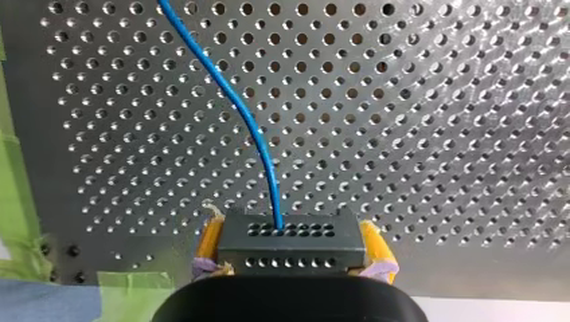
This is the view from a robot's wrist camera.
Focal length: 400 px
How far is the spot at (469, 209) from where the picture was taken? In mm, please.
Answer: About 350mm from the camera.
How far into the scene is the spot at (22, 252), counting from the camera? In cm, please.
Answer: Its depth is about 39.4cm.
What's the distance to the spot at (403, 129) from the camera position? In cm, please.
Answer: The spot at (403, 129) sits about 32.2cm away.
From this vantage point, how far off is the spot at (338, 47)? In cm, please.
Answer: It's roughly 29.9cm from the lens.
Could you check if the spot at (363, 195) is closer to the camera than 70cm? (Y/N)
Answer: Y
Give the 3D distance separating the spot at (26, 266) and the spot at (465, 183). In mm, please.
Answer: Just about 420mm.
